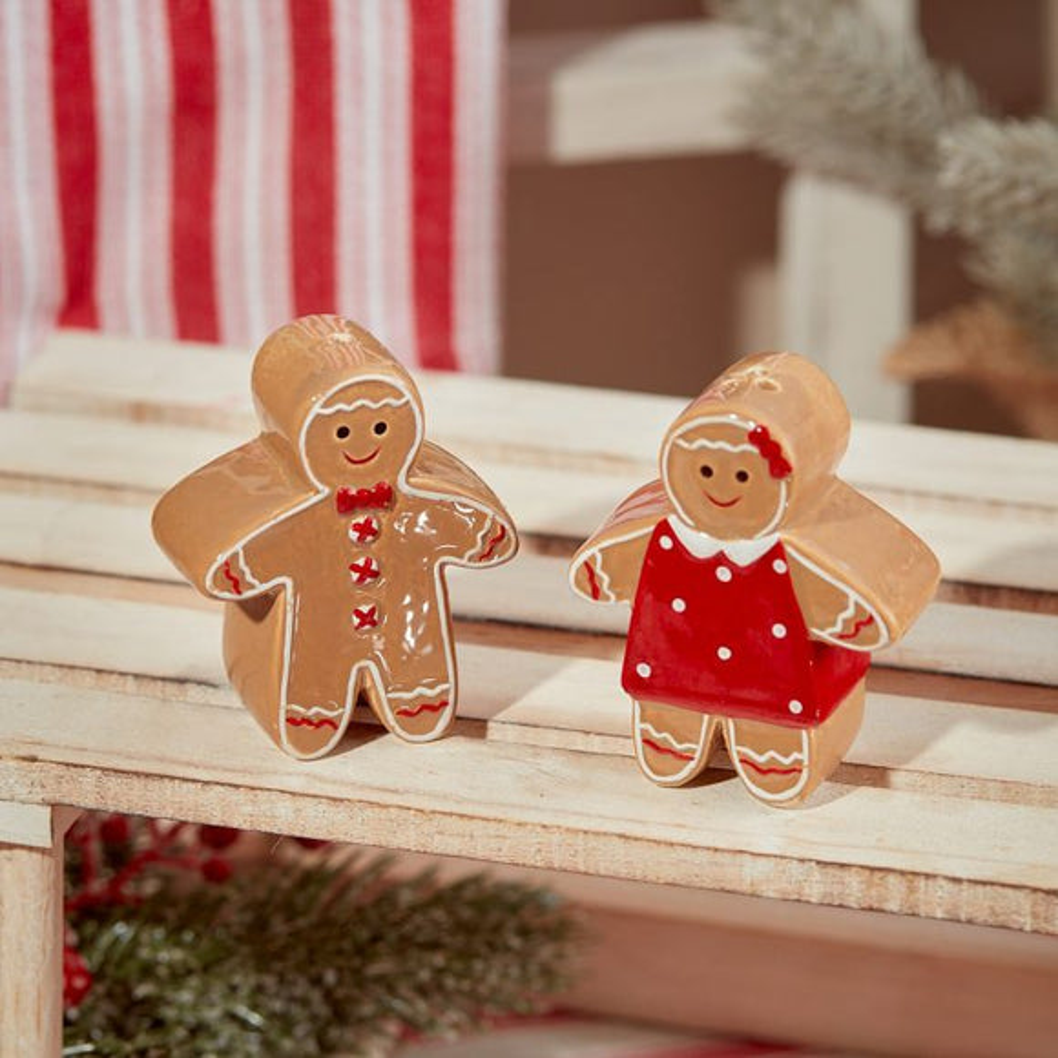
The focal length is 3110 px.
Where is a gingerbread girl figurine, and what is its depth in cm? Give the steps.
Position in the image: (754, 586)
Edges: (746, 787), (772, 356)
Span in the image = √((772 − 746)² + (787 − 356)²) = 432 px
True span ≈ 8.5 cm
Distance from the camera = focal length × true span ÷ span in the image = 3110 × 8.5 ÷ 432 = 61.2 cm
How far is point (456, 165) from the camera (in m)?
0.875
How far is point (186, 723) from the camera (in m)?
0.662
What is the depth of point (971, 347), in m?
0.909
